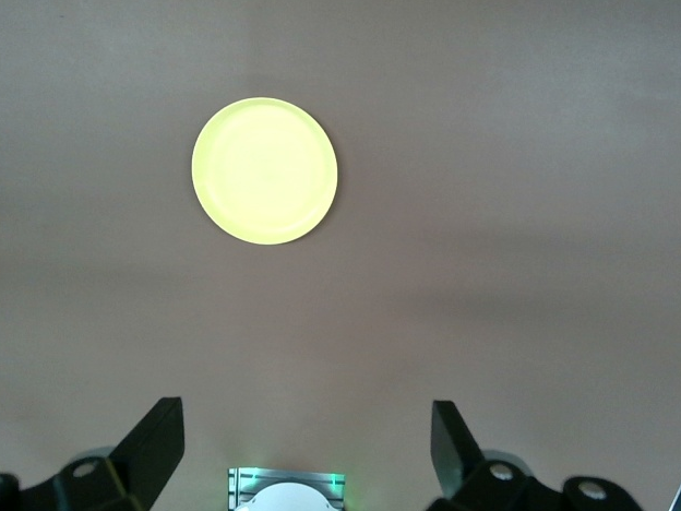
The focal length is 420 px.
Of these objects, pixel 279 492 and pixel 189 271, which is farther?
pixel 279 492

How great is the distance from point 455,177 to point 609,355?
0.37m

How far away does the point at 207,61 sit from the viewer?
0.51 meters

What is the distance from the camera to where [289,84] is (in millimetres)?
519

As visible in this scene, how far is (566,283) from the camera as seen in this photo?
1.962 feet

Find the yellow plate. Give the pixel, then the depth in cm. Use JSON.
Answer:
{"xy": [264, 170], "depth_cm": 54.7}

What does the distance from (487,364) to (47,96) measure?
699 millimetres

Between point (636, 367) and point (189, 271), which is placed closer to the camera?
point (189, 271)

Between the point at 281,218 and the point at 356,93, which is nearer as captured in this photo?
the point at 356,93

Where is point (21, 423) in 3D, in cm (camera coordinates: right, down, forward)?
(-50.7, 26.6, 66.3)

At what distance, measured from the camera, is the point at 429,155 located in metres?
0.55

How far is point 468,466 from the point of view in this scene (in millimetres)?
113

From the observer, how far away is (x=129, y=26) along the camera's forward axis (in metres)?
0.50

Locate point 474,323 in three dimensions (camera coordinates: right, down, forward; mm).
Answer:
(195, 100, 616)

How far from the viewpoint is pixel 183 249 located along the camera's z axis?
580mm

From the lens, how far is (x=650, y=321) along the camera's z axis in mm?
617

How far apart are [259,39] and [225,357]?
43.6cm

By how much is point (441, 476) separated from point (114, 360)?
2.061 ft
